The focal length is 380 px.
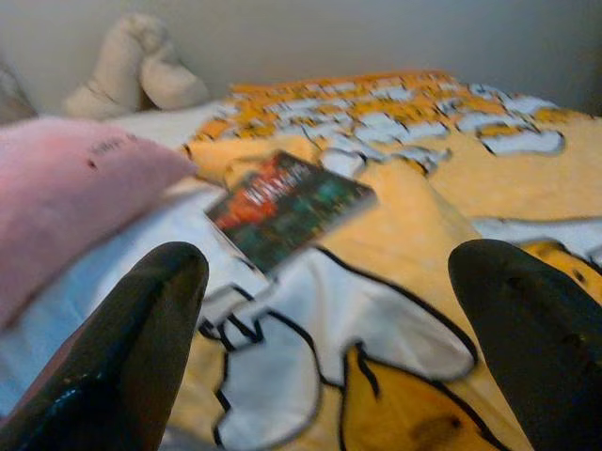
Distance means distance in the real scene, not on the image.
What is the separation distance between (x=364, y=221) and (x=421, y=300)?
100 millimetres

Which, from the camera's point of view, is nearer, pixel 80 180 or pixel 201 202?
pixel 80 180

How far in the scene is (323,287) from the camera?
0.321 m

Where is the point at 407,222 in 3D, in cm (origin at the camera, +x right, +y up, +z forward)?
(9.6, -0.2, 33.9)

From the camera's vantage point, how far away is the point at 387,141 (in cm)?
71.1

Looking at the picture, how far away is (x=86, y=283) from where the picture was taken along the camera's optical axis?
41.3 cm

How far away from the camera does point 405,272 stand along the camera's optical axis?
301 millimetres

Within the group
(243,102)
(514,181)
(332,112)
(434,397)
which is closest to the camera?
(434,397)

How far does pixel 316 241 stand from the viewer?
1.177 ft

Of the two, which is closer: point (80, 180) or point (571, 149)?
point (80, 180)

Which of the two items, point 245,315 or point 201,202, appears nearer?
point 245,315

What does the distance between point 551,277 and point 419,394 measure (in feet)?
0.777

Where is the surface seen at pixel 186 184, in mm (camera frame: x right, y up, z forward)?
(-188, 59, 617)

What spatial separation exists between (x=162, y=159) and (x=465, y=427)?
0.465 m

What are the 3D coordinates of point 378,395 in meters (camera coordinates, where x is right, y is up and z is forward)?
(0.059, -0.132, 0.282)

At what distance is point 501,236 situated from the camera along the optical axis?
37.7 cm

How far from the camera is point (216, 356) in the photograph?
0.311 metres

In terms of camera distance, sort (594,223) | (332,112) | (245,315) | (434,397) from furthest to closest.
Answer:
(332,112) > (594,223) > (245,315) > (434,397)

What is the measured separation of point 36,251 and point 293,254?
0.243 meters

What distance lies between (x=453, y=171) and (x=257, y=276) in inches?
13.43

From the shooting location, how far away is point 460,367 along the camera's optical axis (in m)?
0.268

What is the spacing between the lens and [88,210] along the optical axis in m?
0.411

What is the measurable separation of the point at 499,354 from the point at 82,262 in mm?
458
